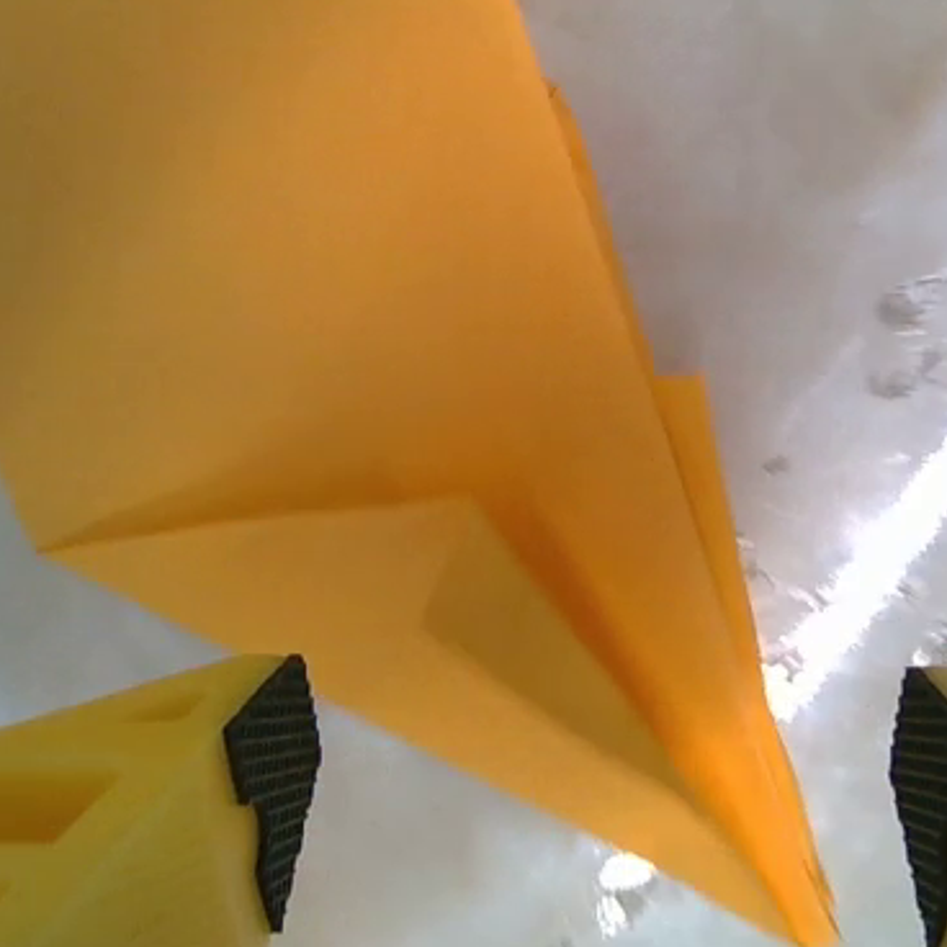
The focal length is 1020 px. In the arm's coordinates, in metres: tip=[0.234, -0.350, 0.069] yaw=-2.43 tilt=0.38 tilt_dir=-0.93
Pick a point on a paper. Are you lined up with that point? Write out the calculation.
Paper: pixel (281, 232)
Going straight down, the gripper lands at: (595, 573)
Gap right in the image ≈ -0.041 m
Gap up in the image ≈ 0.046 m
Image right, in the arm's axes = (cos(yaw), sin(yaw)) = (cos(-2.43), sin(-2.43)) = (-0.757, -0.653)
Image up, in the arm's axes = (-sin(yaw), cos(yaw)) = (0.653, -0.757)
Move = gap right × image right + gap up × image up = -0.041 × (-0.757, -0.653) + 0.046 × (0.653, -0.757) = (0.061, -0.008) m
New position = tip + move = (0.234, -0.350) + (0.061, -0.008) = (0.295, -0.358) m
Distance to move = √(0.061² + (-0.008)²) = 0.062 m
Lined up (within 0.02 m)? 0.062 ≥ 0.02, so no
